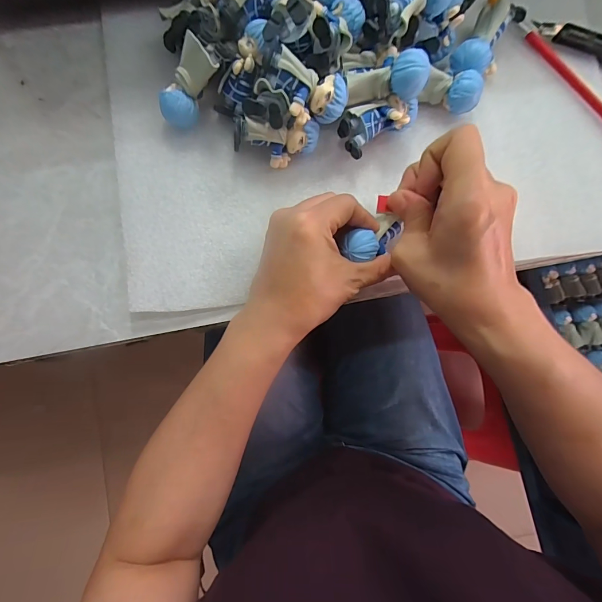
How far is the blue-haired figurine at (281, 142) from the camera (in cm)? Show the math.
Opposite edges: (234, 140), (316, 142)
Real span ≈ 6.1 cm
Span in pixels = sqrt((316 - 234)^2 + (142 - 140)^2) = 82 px
Focal length ≈ 350 px
Distance from the camera = focal length * real span / span in pixels = 350 * 6.1 / 82 = 26.0 cm
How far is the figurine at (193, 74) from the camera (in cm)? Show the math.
Opposite edges: (204, 47), (170, 125)
Real span ≈ 6.1 cm
Span in pixels = sqrt((204 - 170)^2 + (125 - 47)^2) = 85 px
Distance from the camera = focal length * real span / span in pixels = 350 * 6.1 / 85 = 25.1 cm
